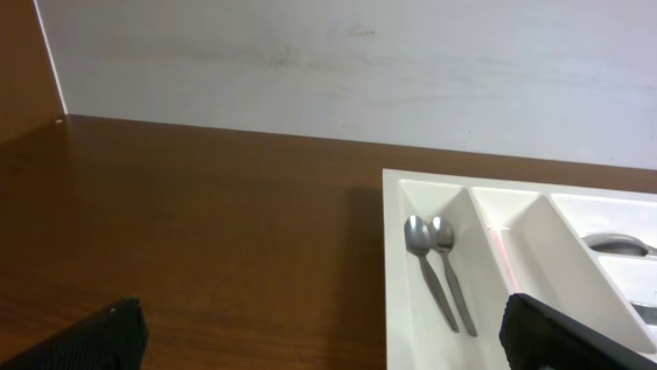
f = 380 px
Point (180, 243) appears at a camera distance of 385mm.
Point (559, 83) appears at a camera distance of 544mm.
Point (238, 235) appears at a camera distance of 400mm.
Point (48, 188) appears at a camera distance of 462mm.
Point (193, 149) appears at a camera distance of 574mm.
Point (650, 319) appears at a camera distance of 315mm.
